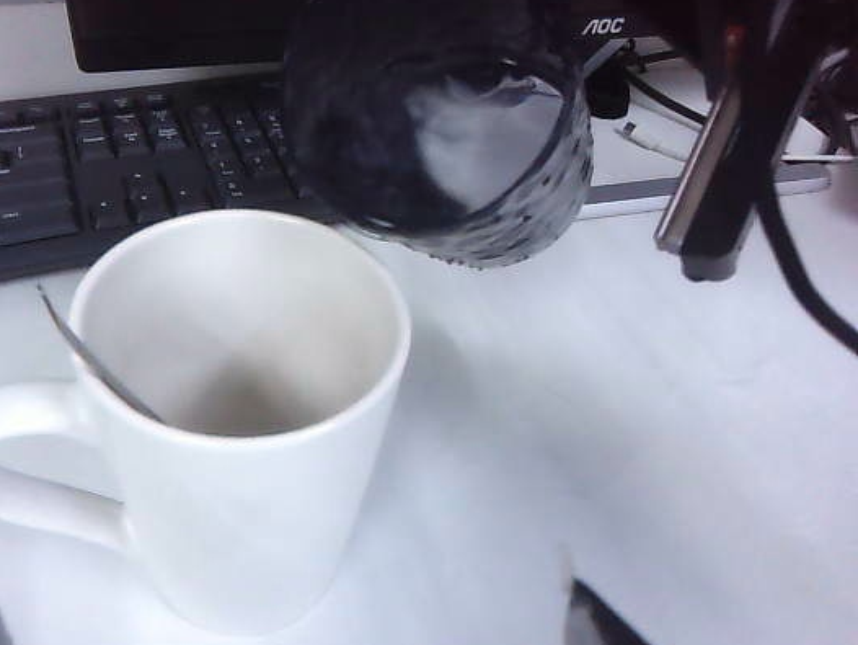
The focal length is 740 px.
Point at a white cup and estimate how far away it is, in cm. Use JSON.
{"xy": [250, 324], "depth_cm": 24.0}
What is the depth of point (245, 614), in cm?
23.7
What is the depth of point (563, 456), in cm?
31.6
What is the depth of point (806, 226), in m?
0.450
